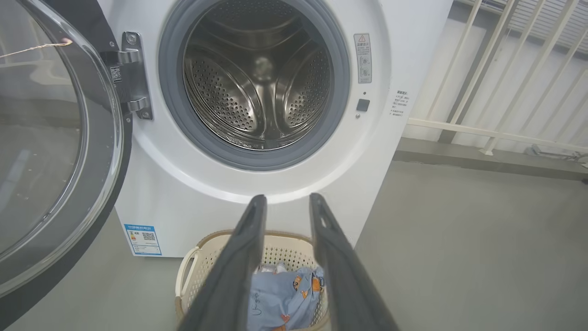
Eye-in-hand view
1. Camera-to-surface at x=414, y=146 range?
around 135.5 centimeters
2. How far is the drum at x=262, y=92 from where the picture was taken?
around 44.4 centimeters
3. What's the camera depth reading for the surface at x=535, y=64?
around 109.7 centimeters
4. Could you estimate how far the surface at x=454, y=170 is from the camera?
around 128.7 centimeters
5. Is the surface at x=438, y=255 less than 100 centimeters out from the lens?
yes
